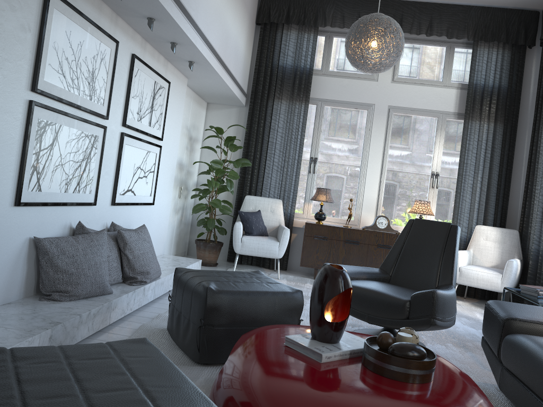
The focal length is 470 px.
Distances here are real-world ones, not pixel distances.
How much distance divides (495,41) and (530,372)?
434cm

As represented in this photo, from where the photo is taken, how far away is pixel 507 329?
2.30 meters

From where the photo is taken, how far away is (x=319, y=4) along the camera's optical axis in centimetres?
553

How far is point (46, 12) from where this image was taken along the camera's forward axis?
2304 mm

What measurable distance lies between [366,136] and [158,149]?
8.52 ft

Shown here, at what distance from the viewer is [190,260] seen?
436 cm

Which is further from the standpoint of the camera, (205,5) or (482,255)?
(482,255)

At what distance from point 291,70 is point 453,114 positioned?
1.96 m

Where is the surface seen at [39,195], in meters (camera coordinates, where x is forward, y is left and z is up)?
(2.44, 1.21, -0.06)

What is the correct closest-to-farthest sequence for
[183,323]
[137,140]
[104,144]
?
[183,323] < [104,144] < [137,140]

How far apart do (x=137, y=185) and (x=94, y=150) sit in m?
0.77

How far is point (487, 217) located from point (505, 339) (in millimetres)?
3270

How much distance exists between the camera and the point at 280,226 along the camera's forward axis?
530 cm

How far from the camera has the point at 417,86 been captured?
5.53 m

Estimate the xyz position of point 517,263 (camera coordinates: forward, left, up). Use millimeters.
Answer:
(4567, -2389, -768)

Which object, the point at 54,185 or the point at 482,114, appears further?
the point at 482,114

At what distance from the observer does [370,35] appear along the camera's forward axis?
3.87m

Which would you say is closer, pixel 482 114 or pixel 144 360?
pixel 144 360

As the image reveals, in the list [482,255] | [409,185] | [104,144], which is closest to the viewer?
[104,144]

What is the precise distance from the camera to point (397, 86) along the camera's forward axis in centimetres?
555

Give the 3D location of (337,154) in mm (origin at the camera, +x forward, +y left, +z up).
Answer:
(5621, -790, 361)

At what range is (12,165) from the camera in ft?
7.31

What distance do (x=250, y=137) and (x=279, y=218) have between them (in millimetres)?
1045
